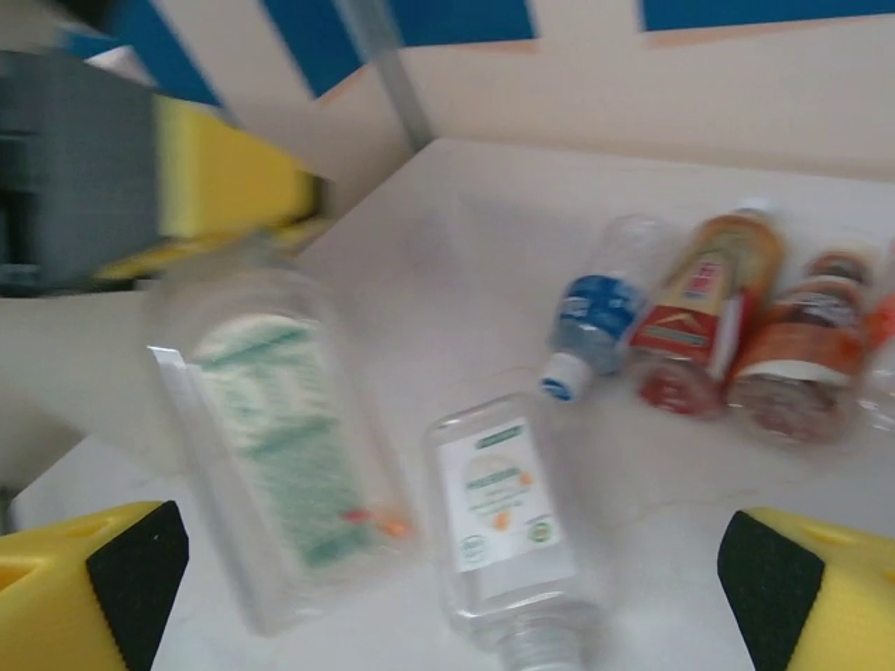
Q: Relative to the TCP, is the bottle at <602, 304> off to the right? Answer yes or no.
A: Yes
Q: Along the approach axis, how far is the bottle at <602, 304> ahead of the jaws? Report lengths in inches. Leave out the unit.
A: 11.1
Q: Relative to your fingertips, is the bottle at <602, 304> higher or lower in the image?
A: Higher
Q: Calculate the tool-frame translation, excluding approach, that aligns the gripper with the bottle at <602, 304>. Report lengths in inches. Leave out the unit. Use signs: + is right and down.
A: (4.1, 3.1)
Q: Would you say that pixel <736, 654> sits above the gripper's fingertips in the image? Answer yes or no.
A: No
